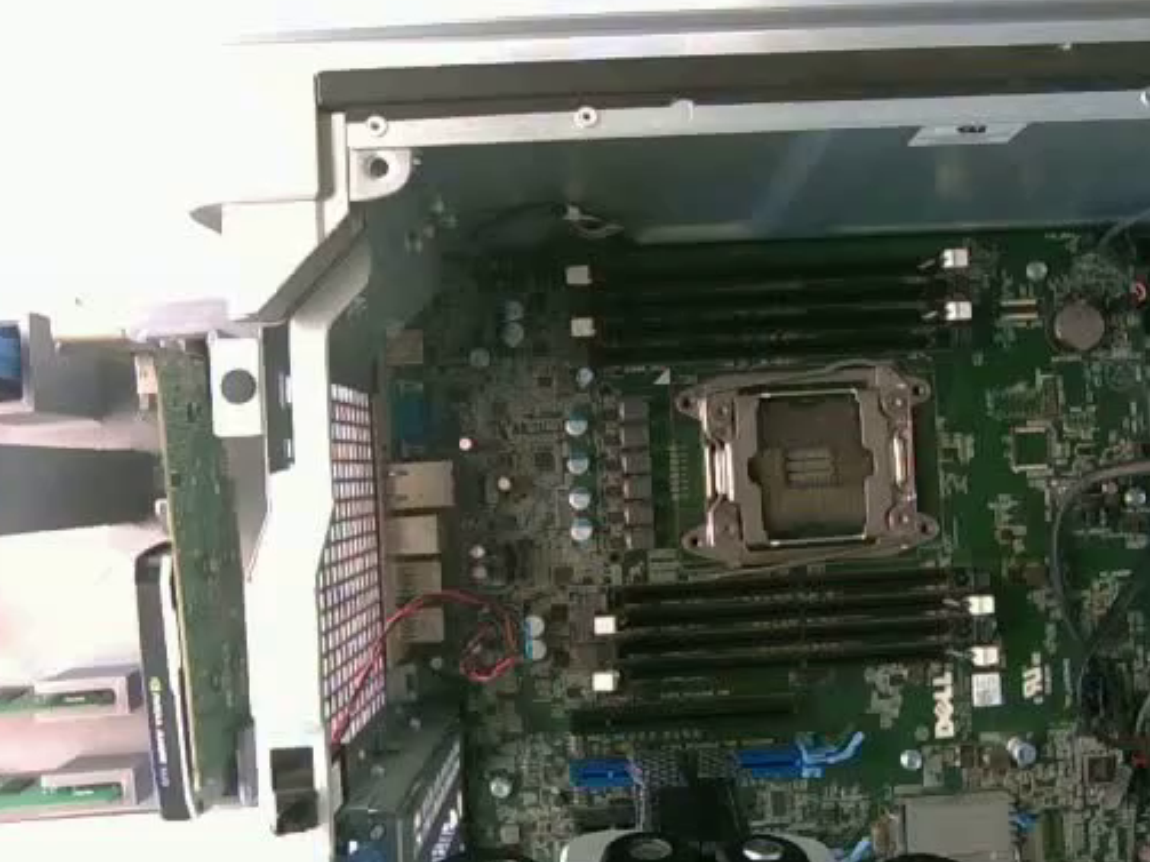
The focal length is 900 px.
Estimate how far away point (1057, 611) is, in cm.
36.3
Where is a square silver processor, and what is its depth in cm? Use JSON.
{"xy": [808, 449], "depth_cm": 36.0}
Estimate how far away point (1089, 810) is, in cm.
36.2
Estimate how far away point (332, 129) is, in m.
0.212
